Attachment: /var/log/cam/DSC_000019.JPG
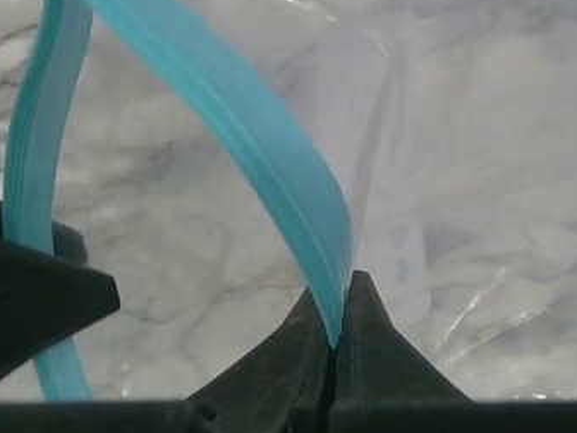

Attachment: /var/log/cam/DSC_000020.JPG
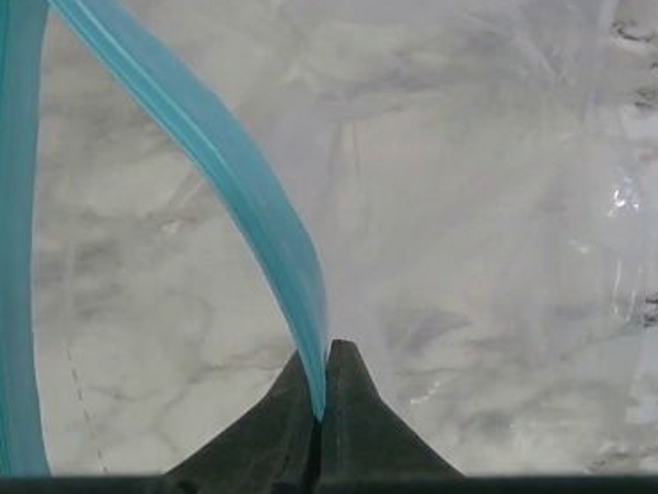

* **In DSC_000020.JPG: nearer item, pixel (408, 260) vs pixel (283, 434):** Pixel (283, 434).
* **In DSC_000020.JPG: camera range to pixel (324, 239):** 34 centimeters.
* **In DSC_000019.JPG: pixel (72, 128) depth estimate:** 36 centimeters.
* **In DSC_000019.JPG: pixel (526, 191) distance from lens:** 32 centimeters.
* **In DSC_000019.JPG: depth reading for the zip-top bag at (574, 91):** 32 centimeters.
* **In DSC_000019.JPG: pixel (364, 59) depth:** 33 centimeters.
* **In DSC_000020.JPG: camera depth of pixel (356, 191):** 34 centimeters.
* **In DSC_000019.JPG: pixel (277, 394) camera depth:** 8 centimeters.
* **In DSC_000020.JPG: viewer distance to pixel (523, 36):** 33 centimeters.
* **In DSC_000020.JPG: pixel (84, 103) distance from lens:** 34 centimeters.
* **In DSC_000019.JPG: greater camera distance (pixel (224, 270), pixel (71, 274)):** Pixel (224, 270).
